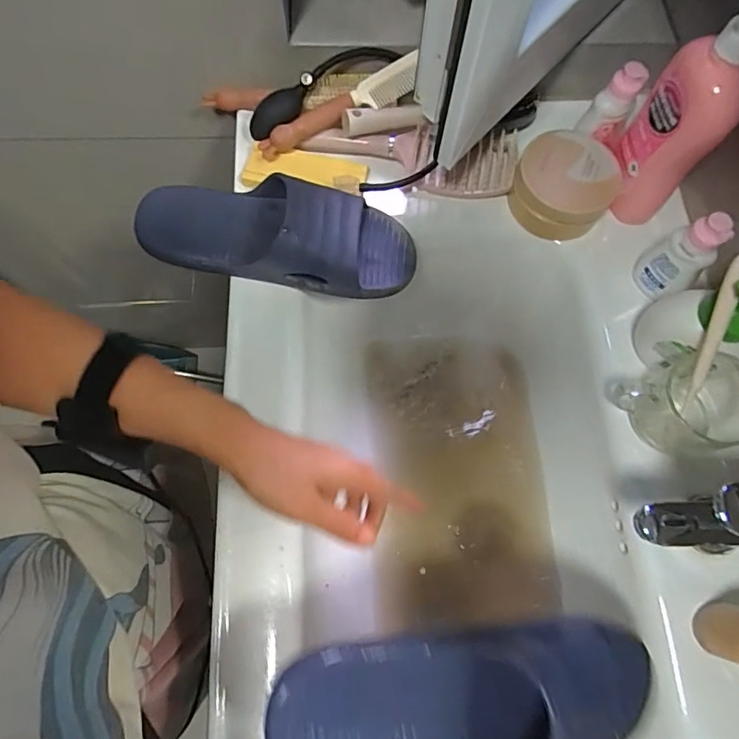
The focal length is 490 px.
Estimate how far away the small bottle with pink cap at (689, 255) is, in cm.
46.7
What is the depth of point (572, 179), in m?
0.504
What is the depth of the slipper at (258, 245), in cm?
48.6
